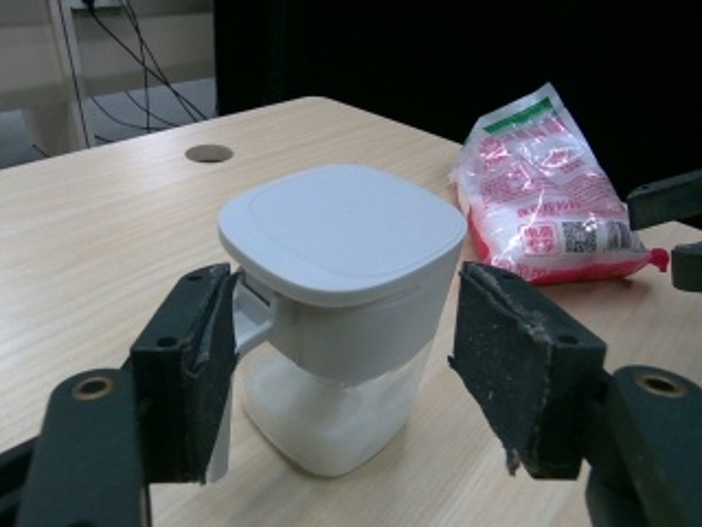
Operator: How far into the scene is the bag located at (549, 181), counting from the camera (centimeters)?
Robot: 36.2 cm
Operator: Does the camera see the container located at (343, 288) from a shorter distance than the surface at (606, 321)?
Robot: Yes
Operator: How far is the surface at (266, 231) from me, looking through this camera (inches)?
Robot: 6.3 in
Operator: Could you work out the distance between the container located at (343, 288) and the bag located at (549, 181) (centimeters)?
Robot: 27.3 cm
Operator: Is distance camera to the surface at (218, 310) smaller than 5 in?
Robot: Yes
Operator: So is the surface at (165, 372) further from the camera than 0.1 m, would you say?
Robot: No
